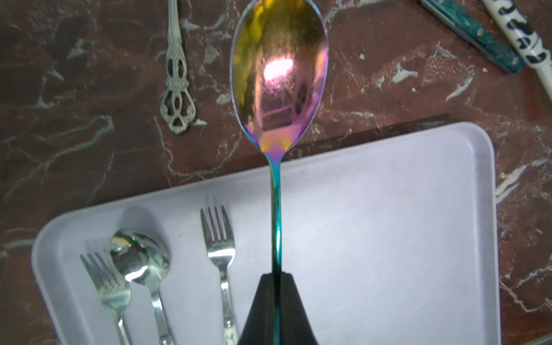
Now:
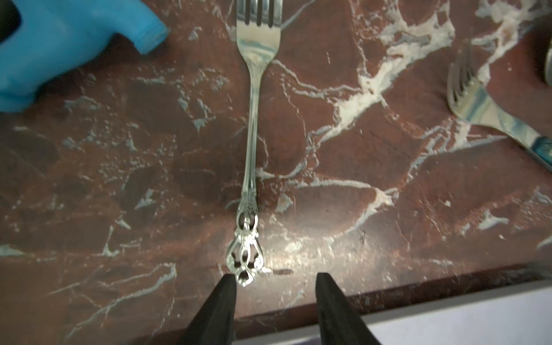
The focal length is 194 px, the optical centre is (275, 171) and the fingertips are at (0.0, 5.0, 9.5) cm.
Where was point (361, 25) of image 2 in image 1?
out of view
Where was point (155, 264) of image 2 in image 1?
[92, 116]
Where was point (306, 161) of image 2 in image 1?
[228, 13]
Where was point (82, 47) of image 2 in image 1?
out of view
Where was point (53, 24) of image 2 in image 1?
out of view
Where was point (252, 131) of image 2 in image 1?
out of view
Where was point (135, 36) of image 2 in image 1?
out of view
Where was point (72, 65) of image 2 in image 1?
out of view
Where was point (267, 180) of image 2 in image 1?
[193, 31]
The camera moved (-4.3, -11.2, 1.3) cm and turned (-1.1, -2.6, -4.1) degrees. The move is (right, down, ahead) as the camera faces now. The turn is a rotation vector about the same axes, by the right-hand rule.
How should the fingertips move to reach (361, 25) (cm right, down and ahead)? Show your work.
In image 1: out of view, so can't triangulate
Depth ≈ 12.4 cm
Right of the camera ≈ 5.5 cm
Down from the camera ≈ -8.8 cm
From the fingertips = (right, down, depth) - fingertips = (5.5, -8.8, 12.4) - (0.0, 5.0, 9.5) = (5.5, -13.8, 2.9) cm
If I closed now, would that point be between the fingertips? no
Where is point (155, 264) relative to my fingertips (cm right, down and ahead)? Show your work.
In image 1: (92, 116)
Lens distortion: small
Corrected for the turn = (92, 116) rotated by (1.1, 2.6, 4.1) degrees = (111, 102)
Shift in y = 102 - 264 = -162 px
Pixels from centre = 102 - 171 = -69 px
Depth = (focal length * move down - pixels from centre * move ahead) / shift = (194 * (-11.2) - (-69) * 1.3) / (-162) = (-2172.8 - (-89.7)) / (-162) = -2083.1 / (-162) = 12.9 cm
Right of the camera ≈ -8.0 cm
Down from the camera ≈ 5.8 cm
From the fingertips = (right, down, depth) - fingertips = (-8.0, 5.8, 12.9) - (0.0, 5.0, 9.5) = (-8.0, 0.8, 3.4) cm
If I closed now, would that point be between the fingertips? no
